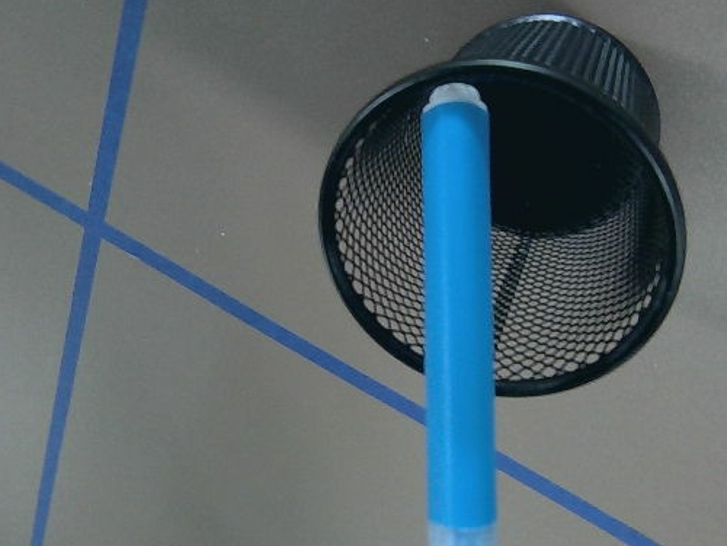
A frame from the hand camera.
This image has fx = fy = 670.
how far away is pixel (509, 335) from the camera in this shot
I need it in centimeters. No need to be exact. Leave out the unit. Answer: 20
Please tell me the depth of pixel (96, 418) as seen from the camera. I need it in centimeters. No need to be exact. Leave out the unit. Answer: 42
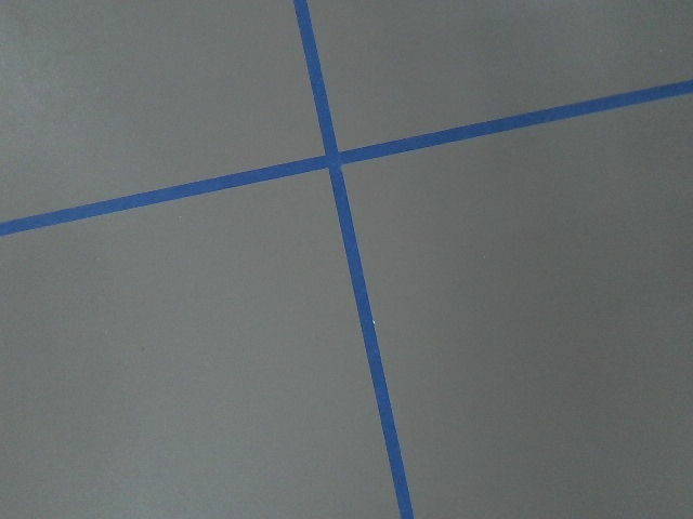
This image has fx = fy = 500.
how far away is pixel (201, 163) from the camera in this shot
I need it in centimeters. No need to be exact. Leave out the unit. Answer: 39
Please tell me the depth of pixel (656, 175) as seen from the camera. I need it in centimeters. No need to be exact. Leave out the unit. Answer: 39
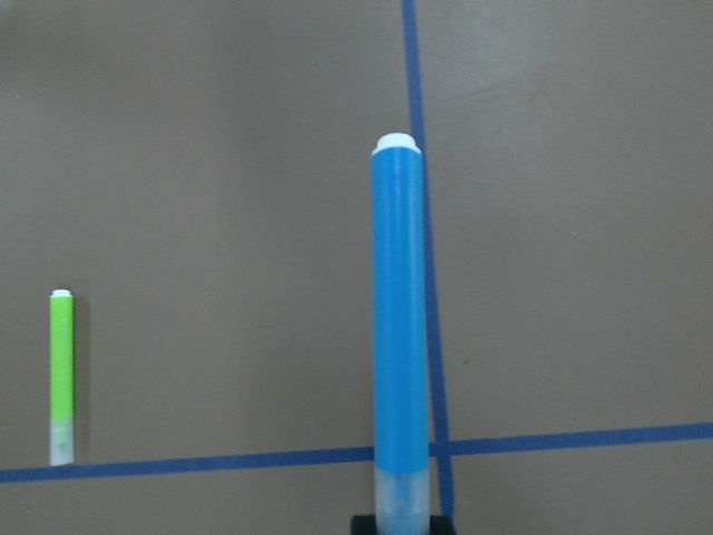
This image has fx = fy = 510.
how far away is pixel (541, 157) from the camera in this shot
I need it in centimeters. No need to be exact. Leave out the unit. Answer: 36
Please tell me the depth of pixel (408, 274) as seen from the camera. I need it in centimeters. No need to be exact. Leave out the unit. Answer: 14
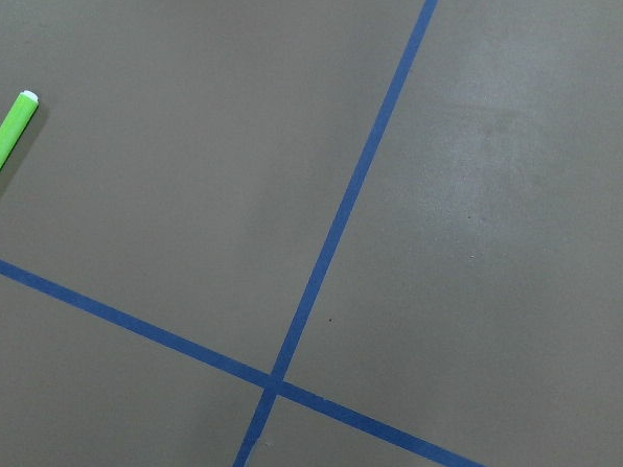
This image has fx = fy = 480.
how far away is pixel (331, 422) from the camera in this shot
I need it in centimeters. No need to be exact. Leave out the unit. Answer: 34
Please tell me the depth of pixel (342, 197) as seen from the camera. I need it in centimeters. No need to be exact. Leave out the unit. Answer: 38
